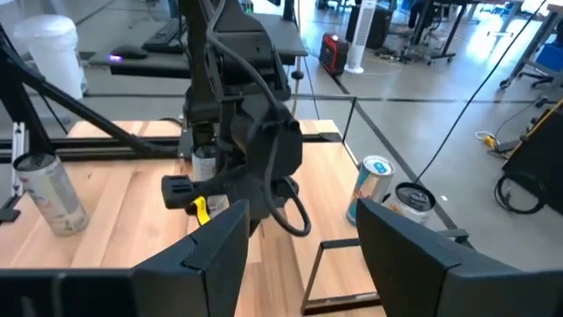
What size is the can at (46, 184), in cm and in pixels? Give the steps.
Real size ≈ 15.7 cm
Opposite edges: (32, 154), (71, 234)
Apparent size = sqrt((71 - 32)^2 + (234 - 154)^2) = 89 px
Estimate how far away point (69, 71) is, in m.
2.40
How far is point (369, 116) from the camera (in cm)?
281.3
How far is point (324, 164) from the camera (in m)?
0.68
